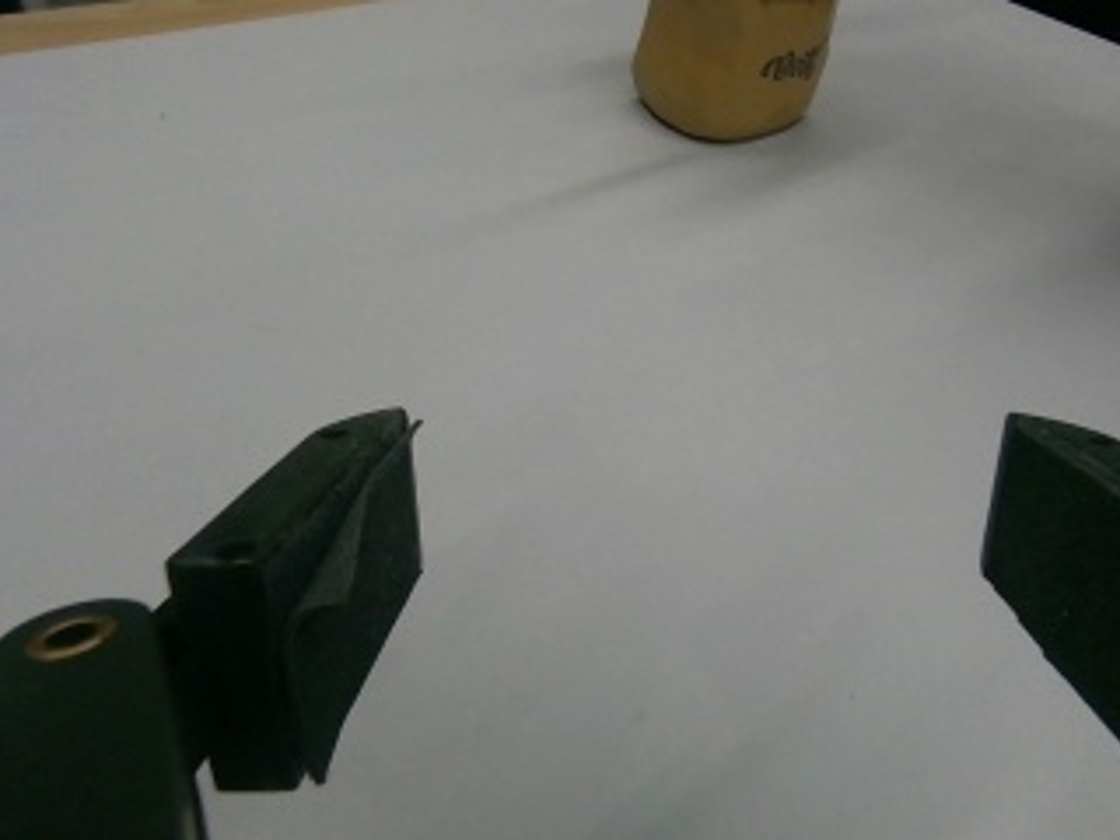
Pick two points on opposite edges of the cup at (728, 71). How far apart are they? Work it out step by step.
True size ≈ 8.0 cm
Endpoints: (635, 71), (820, 71)
Apparent size = 820 − 635 = 185 px
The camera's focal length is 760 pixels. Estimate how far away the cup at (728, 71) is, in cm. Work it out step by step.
Distance = focal length × true size ÷ apparent size = 760 × 8.0 ÷ 185 = 32.9 cm
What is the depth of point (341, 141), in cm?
29.5
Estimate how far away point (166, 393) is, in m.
0.197
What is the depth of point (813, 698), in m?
0.163
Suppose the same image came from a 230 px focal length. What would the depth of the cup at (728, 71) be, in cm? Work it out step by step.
Distance = focal length × true size ÷ apparent size = 230 × 8.0 ÷ 185 = 9.9 cm
